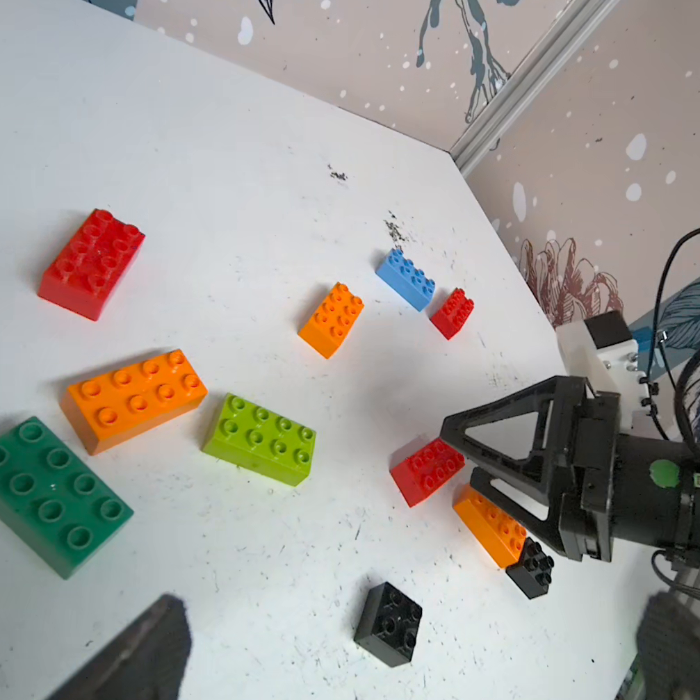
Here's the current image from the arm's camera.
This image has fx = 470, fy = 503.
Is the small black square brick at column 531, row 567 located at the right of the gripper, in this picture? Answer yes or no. yes
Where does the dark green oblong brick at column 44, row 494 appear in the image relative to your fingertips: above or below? In the image, the dark green oblong brick at column 44, row 494 is above the fingertips.
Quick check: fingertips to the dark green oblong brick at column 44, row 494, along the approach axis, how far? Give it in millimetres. 96 mm ahead.
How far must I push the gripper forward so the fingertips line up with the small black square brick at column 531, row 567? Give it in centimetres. That'd be 20.5 cm.
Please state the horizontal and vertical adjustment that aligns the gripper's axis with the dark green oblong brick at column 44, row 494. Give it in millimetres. The sideways and vertical offset from the gripper's axis to the dark green oblong brick at column 44, row 494 is 163 mm to the left and 59 mm down.
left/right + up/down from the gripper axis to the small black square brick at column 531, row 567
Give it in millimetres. Move the gripper 98 mm to the right and 236 mm down.
